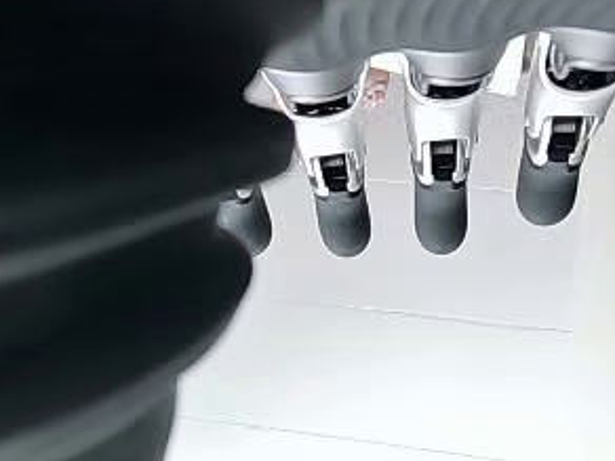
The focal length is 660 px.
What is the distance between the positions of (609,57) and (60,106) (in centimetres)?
9.4

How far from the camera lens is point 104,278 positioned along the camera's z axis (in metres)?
0.066

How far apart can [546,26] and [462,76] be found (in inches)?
1.16

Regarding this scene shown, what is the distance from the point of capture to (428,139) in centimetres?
15.7

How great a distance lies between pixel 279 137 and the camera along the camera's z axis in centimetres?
7.7

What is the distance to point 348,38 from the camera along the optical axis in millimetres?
103

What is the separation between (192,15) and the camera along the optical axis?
64 millimetres

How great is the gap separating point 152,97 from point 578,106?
10.7cm

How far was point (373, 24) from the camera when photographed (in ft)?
0.325

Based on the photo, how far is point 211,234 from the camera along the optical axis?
0.243 feet

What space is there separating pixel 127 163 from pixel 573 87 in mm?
104

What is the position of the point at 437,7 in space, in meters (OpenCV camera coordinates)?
(0.019, -0.032, 0.094)

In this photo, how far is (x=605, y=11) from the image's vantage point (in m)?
0.095

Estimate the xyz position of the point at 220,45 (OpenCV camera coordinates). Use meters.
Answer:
(-0.009, -0.019, 0.068)

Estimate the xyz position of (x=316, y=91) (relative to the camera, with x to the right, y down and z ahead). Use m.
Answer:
(0.002, -0.028, 0.133)

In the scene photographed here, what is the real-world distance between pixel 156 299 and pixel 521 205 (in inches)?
5.49

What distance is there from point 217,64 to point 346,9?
0.107 feet

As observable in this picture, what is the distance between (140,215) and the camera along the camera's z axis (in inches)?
2.56
